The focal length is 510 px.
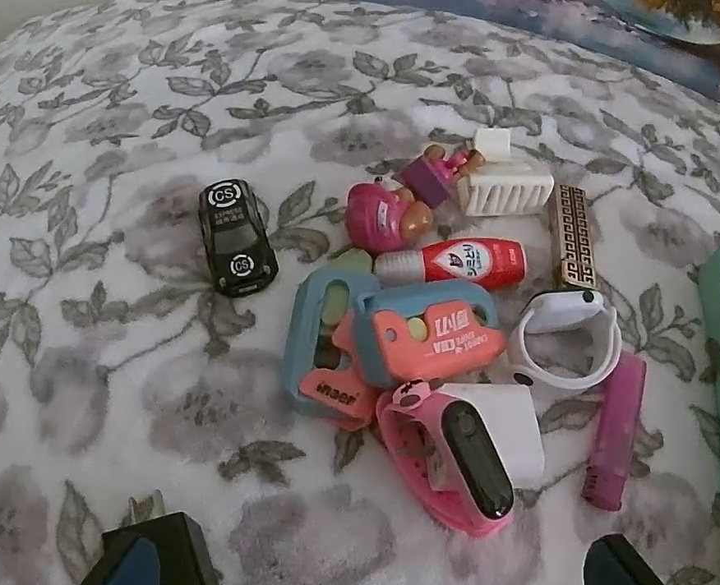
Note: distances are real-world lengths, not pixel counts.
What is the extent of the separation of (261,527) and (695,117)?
49.8cm

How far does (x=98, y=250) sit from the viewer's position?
0.274m

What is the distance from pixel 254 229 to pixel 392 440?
12.7 centimetres

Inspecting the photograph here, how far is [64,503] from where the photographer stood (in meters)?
0.189

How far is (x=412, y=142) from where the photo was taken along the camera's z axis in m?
0.324

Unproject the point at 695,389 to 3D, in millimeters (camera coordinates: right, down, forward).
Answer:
(183, 44, 228)

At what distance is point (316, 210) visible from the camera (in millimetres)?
290

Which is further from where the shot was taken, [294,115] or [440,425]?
[294,115]

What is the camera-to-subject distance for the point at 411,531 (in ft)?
0.618

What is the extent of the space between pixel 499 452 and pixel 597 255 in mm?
156

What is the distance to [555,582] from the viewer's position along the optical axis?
0.174 m

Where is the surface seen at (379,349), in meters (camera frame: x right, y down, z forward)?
(0.007, 0.022, 0.190)

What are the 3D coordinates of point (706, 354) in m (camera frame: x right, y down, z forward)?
(0.200, 0.026, 0.242)

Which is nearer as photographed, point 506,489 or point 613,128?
point 506,489

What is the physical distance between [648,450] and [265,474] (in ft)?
0.597

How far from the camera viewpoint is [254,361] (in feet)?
0.765

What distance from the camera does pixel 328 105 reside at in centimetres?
35.4

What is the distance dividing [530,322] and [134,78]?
388 millimetres

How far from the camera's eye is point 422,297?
20.8cm

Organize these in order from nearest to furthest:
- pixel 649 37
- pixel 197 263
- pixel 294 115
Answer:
pixel 197 263 < pixel 294 115 < pixel 649 37

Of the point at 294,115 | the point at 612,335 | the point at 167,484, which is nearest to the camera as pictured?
the point at 167,484

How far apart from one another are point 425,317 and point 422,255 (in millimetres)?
52
